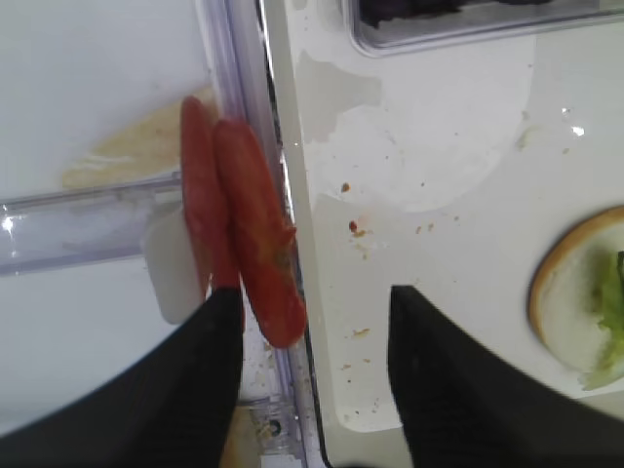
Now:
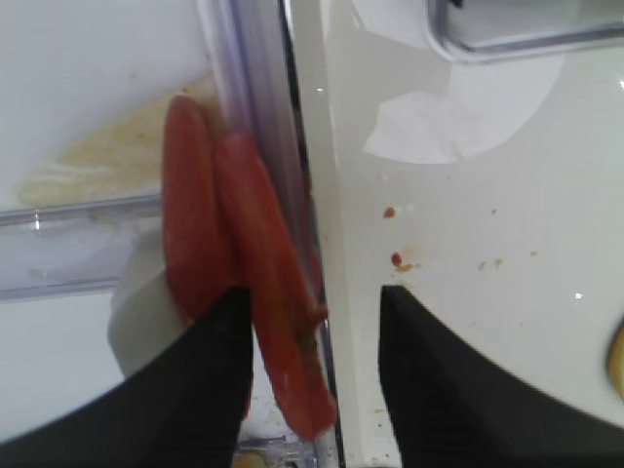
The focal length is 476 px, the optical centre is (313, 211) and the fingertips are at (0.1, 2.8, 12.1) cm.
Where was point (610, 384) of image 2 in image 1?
[533, 331]
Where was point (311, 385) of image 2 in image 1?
[289, 292]
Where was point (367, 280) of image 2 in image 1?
[331, 243]
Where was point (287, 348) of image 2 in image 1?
[267, 273]
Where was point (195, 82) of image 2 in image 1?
[199, 90]
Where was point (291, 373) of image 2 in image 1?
[270, 293]
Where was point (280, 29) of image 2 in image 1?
[261, 45]
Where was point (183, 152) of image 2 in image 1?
[195, 129]
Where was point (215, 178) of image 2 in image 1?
[215, 153]
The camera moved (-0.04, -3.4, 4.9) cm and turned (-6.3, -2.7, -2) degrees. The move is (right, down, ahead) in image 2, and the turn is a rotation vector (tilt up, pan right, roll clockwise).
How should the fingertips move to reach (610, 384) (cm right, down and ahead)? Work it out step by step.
Match in image 1: (533, 331)
Lens distortion: small
Corrected for the turn = (533, 331) rotated by (6.3, 2.7, 2) degrees = (552, 287)
Disparity in y = 287 - 384 = -97 px
Pixels from centre = 287 - 211 = 76 px
Depth = (focal length * move down - pixels from centre * move ahead) / disparity = (476 * (-3.4) - 76 * 4.9) / (-97) = (-1618.4 - 372.4) / (-97) = -1990.8 / (-97) = 20.5 cm
Right of the camera = (x - centre x) * depth / focal length = (610 - 313) * 20.5 / 476 = 12.8 cm
Down from the camera = (y - centre y) * depth / focal length = (384 - 211) * 20.5 / 476 = 7.5 cm
Offset = (right, down, depth) - fingertips = (12.8, 7.5, 20.5) - (0.1, 2.8, 12.1) = (12.7, 4.7, 8.4) cm
Would closing now pinch that exact spot? no
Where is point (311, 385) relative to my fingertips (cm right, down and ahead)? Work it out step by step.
Match in image 1: (289, 292)
Lens distortion: small
Corrected for the turn = (289, 292) rotated by (6.3, 2.7, 2) degrees = (310, 238)
Disparity in y = 238 - 385 = -147 px
Pixels from centre = 238 - 211 = 27 px
Depth = (focal length * move down - pixels from centre * move ahead) / disparity = (476 * (-3.4) - 27 * 4.9) / (-147) = (-1618.4 - 132.3) / (-147) = -1750.7 / (-147) = 11.9 cm
Right of the camera = (x - centre x) * depth / focal length = (311 - 313) * 11.9 / 476 = -0.1 cm
Down from the camera = (y - centre y) * depth / focal length = (385 - 211) * 11.9 / 476 = 4.3 cm
Offset = (right, down, depth) - fingertips = (-0.1, 4.3, 11.9) - (0.1, 2.8, 12.1) = (-0.2, 1.5, -0.2) cm
Would closing now pinch that exact spot? maybe
